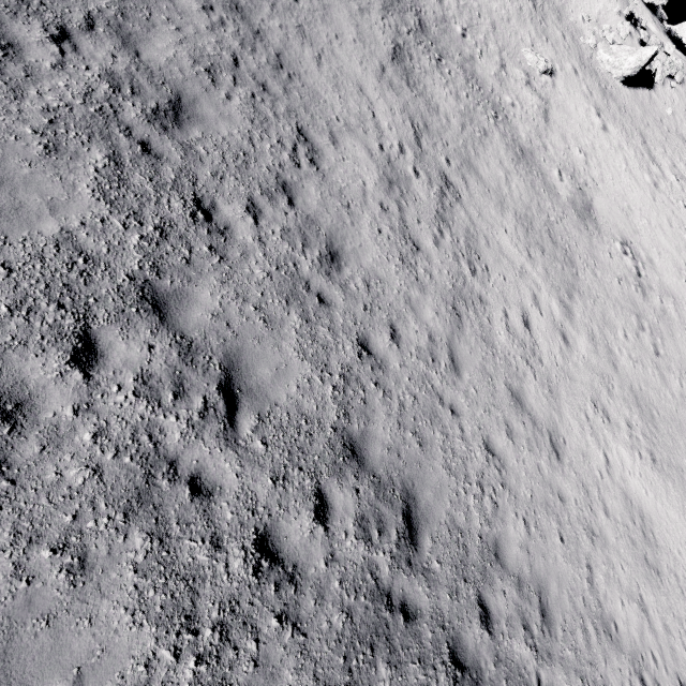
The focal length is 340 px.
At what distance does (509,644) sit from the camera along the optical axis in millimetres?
6711

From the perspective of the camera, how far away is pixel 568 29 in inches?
936

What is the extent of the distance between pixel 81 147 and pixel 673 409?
1936 cm

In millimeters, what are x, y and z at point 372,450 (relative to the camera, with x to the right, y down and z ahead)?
(563, 2056, 6547)

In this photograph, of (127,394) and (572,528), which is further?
(572,528)

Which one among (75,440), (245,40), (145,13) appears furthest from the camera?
(245,40)

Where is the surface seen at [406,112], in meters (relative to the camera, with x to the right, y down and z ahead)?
(2.30, -8.32, 12.36)

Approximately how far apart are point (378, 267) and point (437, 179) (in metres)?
5.48

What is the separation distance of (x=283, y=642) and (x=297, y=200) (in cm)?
796

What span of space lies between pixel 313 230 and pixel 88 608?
279 inches

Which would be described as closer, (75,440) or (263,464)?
(75,440)

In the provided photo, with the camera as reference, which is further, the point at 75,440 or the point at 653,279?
the point at 653,279

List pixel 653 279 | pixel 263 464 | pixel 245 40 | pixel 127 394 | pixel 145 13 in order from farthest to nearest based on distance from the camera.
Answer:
pixel 653 279 > pixel 245 40 > pixel 145 13 > pixel 263 464 > pixel 127 394

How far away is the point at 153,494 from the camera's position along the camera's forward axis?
4398 millimetres

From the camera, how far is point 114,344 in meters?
4.76

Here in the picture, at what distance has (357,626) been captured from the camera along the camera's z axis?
5203 mm

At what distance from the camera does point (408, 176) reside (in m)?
11.0

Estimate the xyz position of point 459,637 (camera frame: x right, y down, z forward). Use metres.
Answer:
(2.08, 5.27, 6.14)

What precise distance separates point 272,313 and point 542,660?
8.86 metres

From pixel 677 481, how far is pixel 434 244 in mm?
11777

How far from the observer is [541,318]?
11.9m

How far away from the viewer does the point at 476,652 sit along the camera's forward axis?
20.4ft

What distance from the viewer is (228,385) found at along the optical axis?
545 cm
